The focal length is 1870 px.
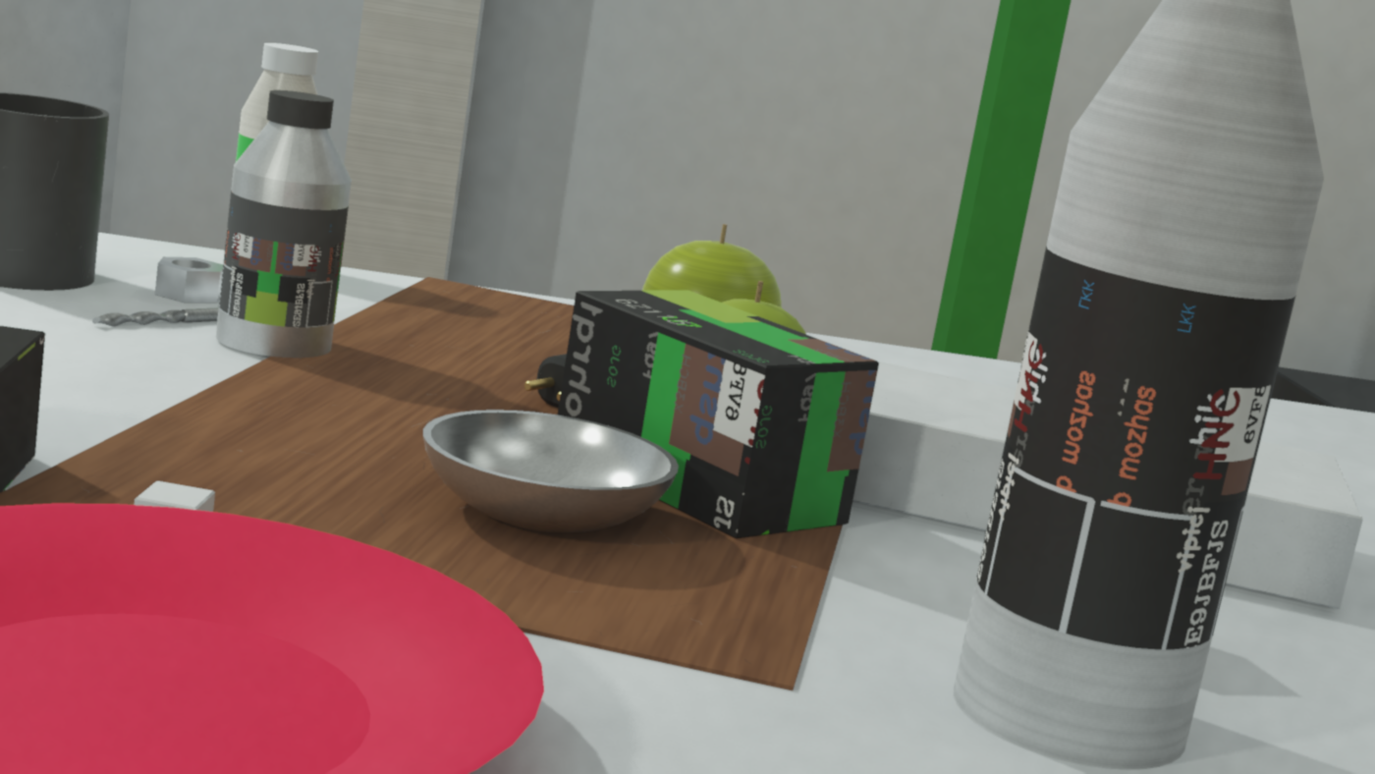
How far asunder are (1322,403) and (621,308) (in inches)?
103.22

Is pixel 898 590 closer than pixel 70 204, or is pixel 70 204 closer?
pixel 898 590

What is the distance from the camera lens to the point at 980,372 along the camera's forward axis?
112.6cm

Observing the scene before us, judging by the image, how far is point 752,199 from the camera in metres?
3.91

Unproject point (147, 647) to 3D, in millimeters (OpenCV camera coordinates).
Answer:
(-155, 75, 538)

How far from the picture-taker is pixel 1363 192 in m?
3.45

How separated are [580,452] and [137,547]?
0.22 metres

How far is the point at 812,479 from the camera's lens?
751 mm

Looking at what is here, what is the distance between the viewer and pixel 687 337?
2.451 ft

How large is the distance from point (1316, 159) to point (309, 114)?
488mm

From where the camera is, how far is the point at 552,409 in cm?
87.7

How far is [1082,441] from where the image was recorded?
1.834ft

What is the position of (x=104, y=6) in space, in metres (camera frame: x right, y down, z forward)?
(-1.348, -0.880, 4.334)

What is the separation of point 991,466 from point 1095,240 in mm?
252

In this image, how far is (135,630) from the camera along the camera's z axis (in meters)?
0.55

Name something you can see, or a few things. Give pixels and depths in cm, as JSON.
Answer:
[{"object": "bottle", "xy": [285, 234], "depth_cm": 87.3}]

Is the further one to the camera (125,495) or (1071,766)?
(125,495)

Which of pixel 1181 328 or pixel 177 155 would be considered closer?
pixel 1181 328
